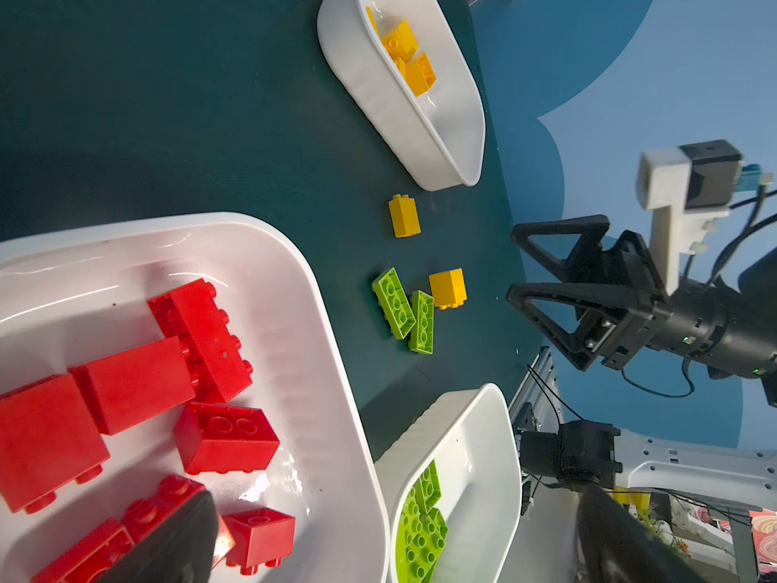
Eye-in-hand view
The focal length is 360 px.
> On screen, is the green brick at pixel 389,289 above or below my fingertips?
Above.
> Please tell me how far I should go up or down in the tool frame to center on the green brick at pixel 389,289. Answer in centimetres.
7.5 cm down.
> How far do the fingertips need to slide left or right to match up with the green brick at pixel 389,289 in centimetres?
0.7 cm left.
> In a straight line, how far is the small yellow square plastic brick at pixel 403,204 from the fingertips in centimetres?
~32.8 cm.
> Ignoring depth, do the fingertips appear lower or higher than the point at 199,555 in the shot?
Higher.
